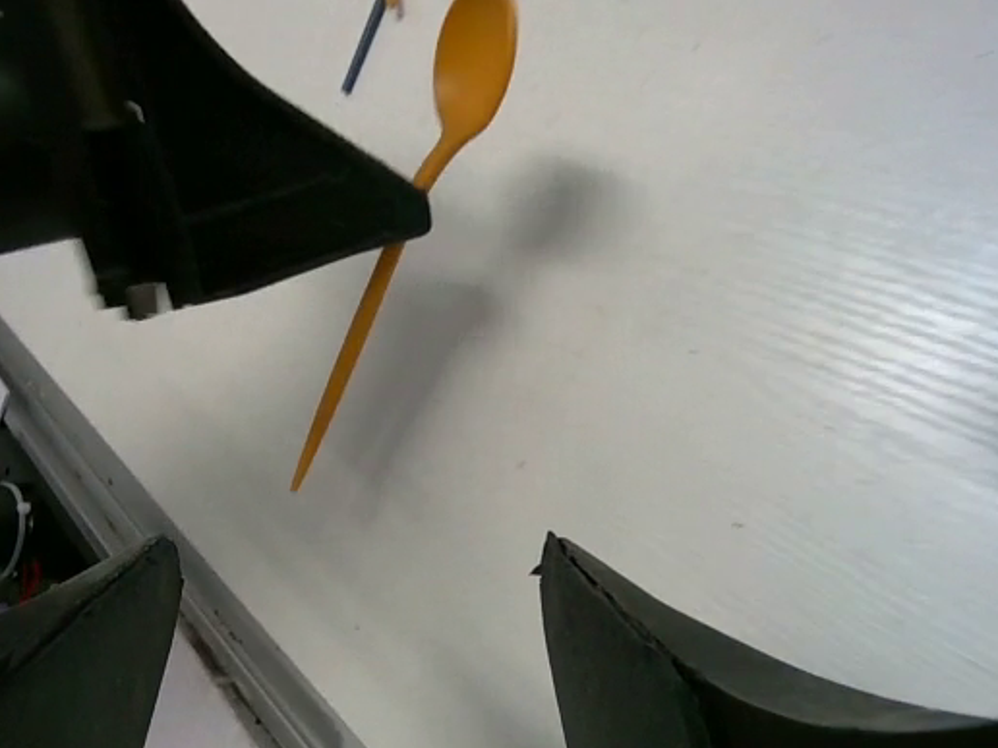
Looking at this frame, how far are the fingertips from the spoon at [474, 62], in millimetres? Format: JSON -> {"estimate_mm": 159}
